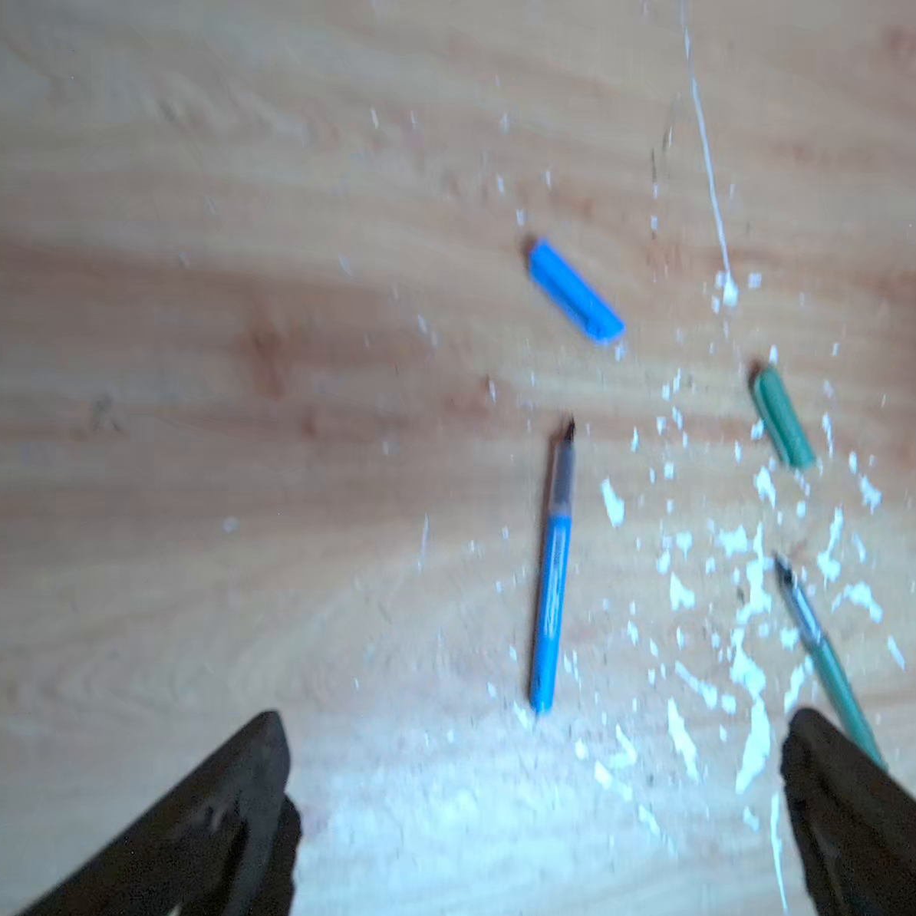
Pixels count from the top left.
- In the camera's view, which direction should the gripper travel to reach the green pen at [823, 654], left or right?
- Right
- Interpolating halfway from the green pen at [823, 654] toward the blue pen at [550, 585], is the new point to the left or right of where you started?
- Left
